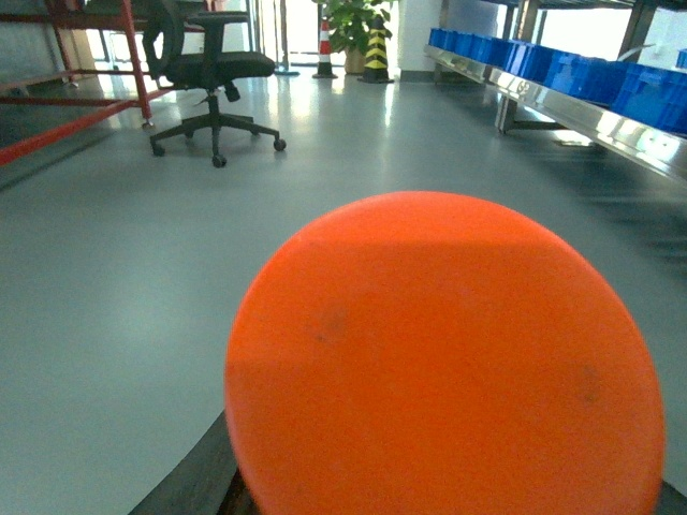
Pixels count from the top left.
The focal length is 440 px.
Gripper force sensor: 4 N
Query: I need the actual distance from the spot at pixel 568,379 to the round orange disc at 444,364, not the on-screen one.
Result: 20 millimetres
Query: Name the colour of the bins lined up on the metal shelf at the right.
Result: Blue
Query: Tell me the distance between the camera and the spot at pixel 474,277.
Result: 74 millimetres
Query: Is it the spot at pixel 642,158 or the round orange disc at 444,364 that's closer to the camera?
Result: the round orange disc at 444,364
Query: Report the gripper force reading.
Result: 4 N
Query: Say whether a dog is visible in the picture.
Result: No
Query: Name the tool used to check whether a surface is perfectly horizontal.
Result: A spirit level
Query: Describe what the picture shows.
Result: A big round orange object fills the near foreground above a smooth grey floor, with an office chair, red metal racking, a plant, safety cones and a shelf of bins behind it.
